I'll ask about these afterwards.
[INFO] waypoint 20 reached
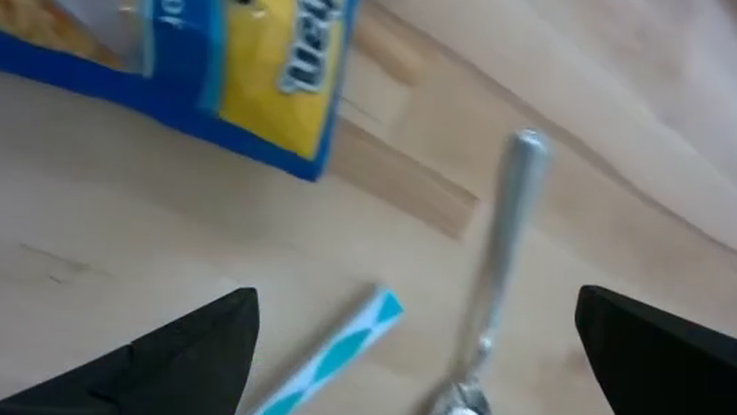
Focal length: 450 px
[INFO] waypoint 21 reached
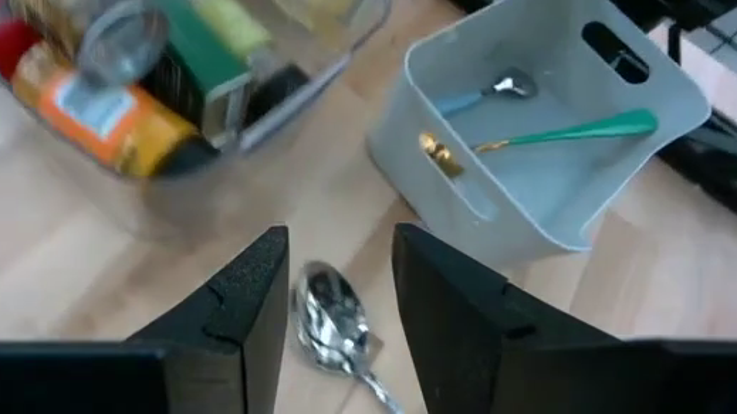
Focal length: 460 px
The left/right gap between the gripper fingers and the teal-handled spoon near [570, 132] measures 17.8 centimetres to the right.
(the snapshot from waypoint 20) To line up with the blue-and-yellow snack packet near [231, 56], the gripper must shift left.
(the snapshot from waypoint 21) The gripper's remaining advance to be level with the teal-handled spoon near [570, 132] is 21.3 centimetres.
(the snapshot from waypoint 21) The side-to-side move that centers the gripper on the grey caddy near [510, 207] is 9.2 centimetres to the right.
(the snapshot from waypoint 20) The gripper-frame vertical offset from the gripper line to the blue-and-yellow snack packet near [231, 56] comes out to 5.7 centimetres up.
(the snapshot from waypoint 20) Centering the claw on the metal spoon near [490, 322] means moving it 4.5 centimetres to the right and 6.5 centimetres down.
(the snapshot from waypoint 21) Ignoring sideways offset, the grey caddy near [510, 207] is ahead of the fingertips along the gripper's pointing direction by 10.7 centimetres.
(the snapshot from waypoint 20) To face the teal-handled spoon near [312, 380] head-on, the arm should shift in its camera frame down.
